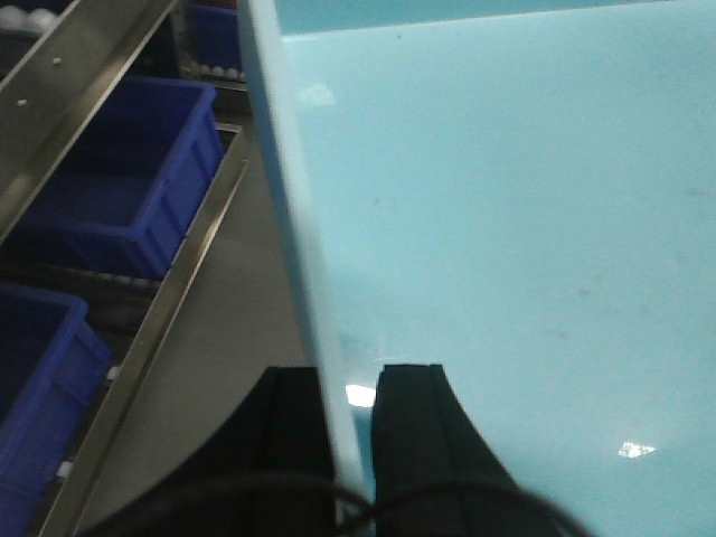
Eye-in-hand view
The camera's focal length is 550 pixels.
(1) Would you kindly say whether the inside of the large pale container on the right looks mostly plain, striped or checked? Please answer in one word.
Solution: Plain
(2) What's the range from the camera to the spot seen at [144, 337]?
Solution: That's 99.9 cm.
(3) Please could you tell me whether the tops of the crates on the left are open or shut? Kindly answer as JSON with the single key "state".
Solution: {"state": "open"}
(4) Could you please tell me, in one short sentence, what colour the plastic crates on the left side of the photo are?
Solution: The crates on the left are dark blue.
